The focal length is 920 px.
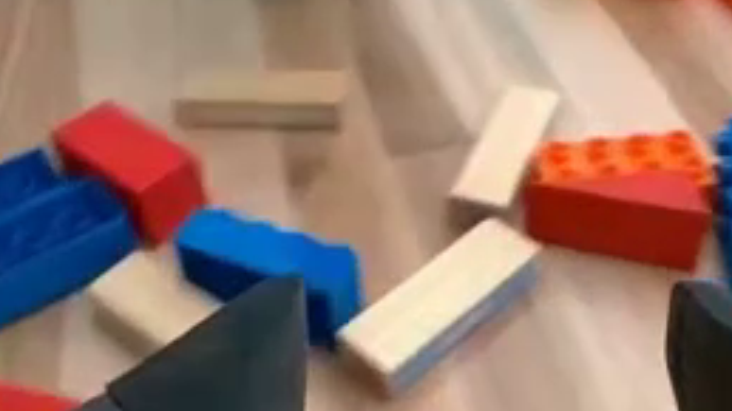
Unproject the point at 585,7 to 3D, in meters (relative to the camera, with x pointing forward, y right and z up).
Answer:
(0.472, 0.115, 0.104)

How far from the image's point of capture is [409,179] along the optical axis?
15.15 inches

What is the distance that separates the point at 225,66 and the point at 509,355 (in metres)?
0.221

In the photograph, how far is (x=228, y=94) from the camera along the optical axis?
0.417 metres

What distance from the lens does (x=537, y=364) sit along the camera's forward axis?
0.311 metres

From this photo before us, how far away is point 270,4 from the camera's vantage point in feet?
1.639

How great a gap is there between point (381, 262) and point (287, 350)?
0.257 m

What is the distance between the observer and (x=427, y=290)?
0.318 metres

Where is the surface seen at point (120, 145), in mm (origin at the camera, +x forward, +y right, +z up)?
(367, -96, 24)

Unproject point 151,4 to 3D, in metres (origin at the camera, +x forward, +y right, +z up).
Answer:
(0.509, -0.117, 0.111)

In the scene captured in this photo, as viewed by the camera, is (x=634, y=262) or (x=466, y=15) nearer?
(x=634, y=262)

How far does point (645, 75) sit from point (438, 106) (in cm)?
10.0

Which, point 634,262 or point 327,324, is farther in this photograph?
point 634,262

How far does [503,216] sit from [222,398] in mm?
280

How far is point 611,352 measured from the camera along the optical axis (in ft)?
1.020

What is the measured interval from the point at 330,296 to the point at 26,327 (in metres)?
0.118

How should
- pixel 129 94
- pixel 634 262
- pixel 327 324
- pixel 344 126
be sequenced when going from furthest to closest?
pixel 129 94 > pixel 344 126 > pixel 634 262 > pixel 327 324

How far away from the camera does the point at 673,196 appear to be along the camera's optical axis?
0.322 metres

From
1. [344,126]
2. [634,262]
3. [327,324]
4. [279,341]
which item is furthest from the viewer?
[344,126]

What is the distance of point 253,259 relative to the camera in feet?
1.030

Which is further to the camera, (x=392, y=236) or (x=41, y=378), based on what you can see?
(x=392, y=236)

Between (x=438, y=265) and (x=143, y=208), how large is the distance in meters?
0.113

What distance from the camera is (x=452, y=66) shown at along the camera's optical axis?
17.42 inches
